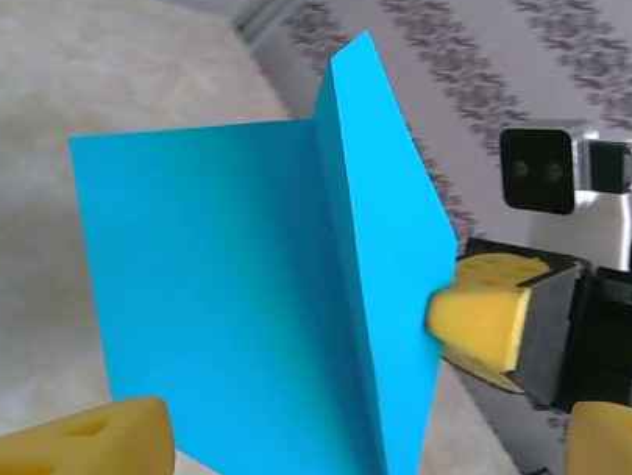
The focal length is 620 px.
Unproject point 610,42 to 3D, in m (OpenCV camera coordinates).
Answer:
(0.342, -0.225, 0.676)

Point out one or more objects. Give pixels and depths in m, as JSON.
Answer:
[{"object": "paper", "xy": [267, 327], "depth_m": 0.229}]

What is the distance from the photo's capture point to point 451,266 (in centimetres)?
23.9

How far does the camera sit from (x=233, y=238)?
226 mm

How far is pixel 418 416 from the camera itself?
0.239m

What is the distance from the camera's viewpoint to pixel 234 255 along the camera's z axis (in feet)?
0.743

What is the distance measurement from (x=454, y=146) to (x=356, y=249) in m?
0.608

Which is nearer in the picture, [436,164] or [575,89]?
[575,89]

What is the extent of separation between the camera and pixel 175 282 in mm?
227

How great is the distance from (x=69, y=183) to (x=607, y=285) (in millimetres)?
371

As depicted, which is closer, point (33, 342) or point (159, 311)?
point (159, 311)

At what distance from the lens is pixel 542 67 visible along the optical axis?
0.717m

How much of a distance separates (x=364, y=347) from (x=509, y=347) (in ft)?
0.182

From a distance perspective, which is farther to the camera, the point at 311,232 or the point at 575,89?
the point at 575,89

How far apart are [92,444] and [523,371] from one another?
0.193 meters

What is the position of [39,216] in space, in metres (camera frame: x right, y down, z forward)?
(-0.184, -0.015, 0.425)

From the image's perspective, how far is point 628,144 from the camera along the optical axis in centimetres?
25.9

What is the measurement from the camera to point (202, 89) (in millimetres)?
682
